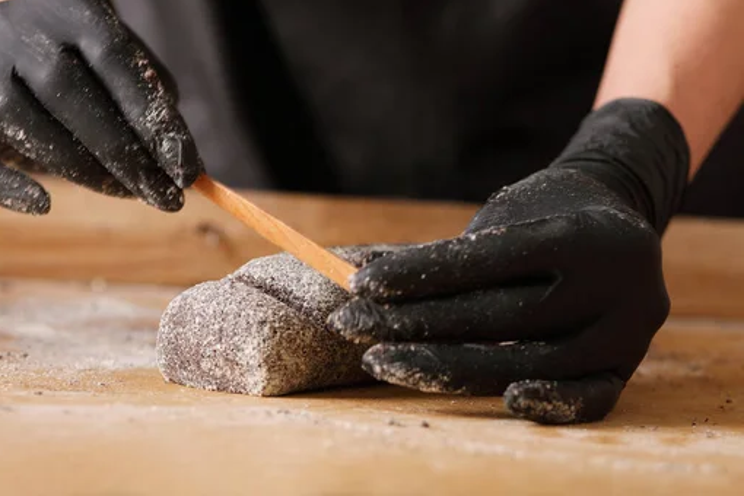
Q: Compute the norm of the vector from the point at x=22, y=92 to the black latex glove at x=537, y=280. No need to be exact. Don't use digits.
A: twenty-nine centimetres
Q: What is the distance between the dough piece at x=263, y=331 and the wooden stick at x=276, y=231, measured point to point? No need to be exact. Don't use digits.
A: five centimetres
Q: how far away is the point at x=569, y=311 from the point at x=310, y=345
No need to be exact. Don't use digits.
A: twelve centimetres
Q: From this vantage point, how far off is the dough piece at x=263, y=331? No need to be exact. Don't use digits.
A: sixty-nine centimetres
Q: How far is the wooden stick at x=276, y=231 from me, looking through this camera? No need to be exact. Don't use digits.
A: seventy-one centimetres
Q: What distance is the black latex glove at x=537, y=280 from the camera at? No need to be exact. Don't use digits.
A: sixty-seven centimetres
Q: Estimate the distance from the camera to the point at x=569, y=311. No need to be exact. Don't use digits.
A: sixty-seven centimetres
